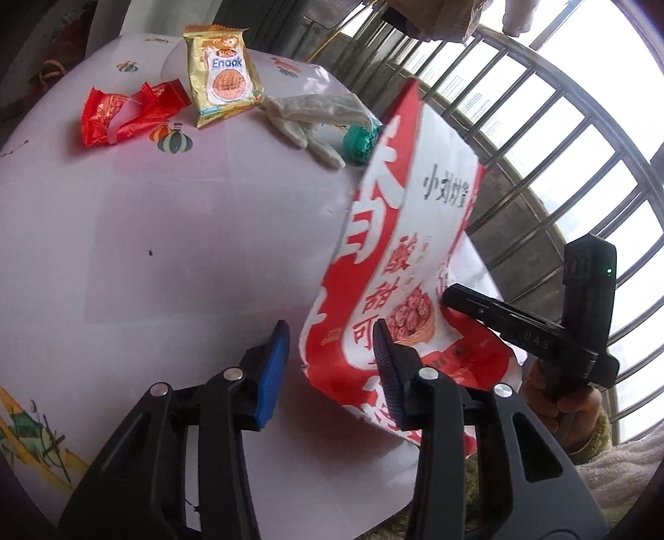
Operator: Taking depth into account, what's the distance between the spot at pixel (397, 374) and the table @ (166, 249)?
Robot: 12.8 centimeters.
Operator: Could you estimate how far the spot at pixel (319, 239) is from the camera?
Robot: 18.3 centimeters.
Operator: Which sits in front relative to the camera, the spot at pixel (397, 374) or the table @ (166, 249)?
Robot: The spot at pixel (397, 374).
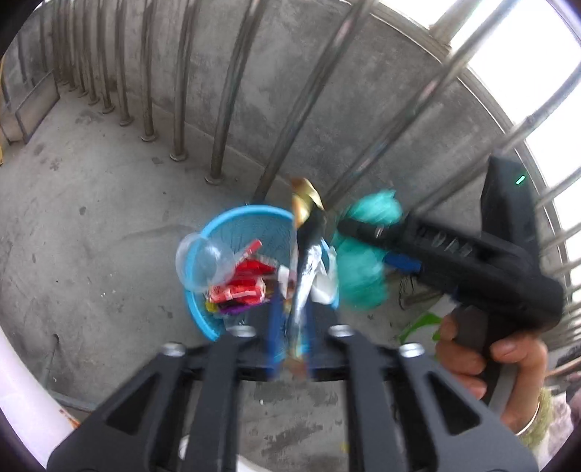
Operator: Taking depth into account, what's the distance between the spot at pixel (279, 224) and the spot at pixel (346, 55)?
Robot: 37.6 centimeters.
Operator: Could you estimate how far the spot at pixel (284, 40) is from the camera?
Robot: 36.2 centimeters.
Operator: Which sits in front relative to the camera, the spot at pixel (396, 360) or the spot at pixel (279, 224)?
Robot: The spot at pixel (396, 360).
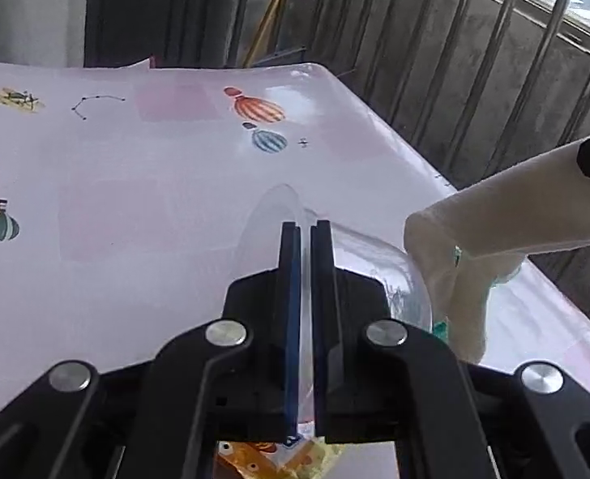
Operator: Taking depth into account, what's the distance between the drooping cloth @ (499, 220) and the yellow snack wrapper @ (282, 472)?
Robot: 18.2 centimeters.
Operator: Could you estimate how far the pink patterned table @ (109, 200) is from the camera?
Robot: 41.6 centimeters.
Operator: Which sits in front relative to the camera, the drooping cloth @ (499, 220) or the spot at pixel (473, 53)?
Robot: The drooping cloth @ (499, 220).
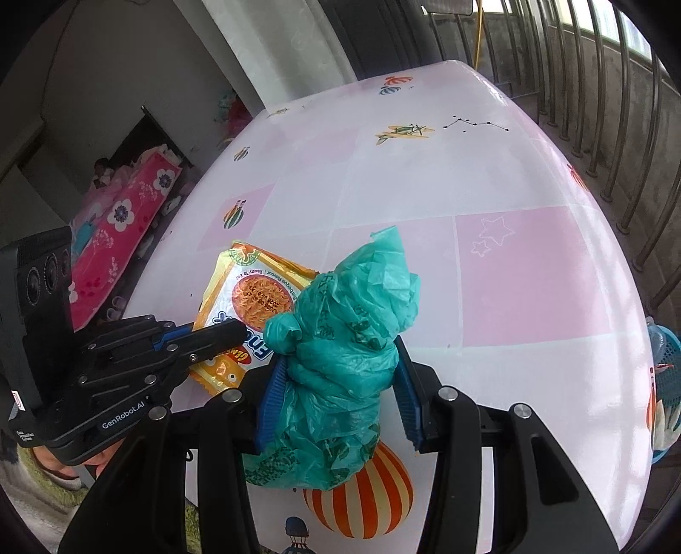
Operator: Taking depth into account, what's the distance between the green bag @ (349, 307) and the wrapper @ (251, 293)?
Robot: 9.7 centimeters.
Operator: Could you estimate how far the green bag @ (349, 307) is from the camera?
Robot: 8.5 centimeters.
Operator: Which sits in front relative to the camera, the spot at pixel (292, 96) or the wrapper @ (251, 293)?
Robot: The wrapper @ (251, 293).
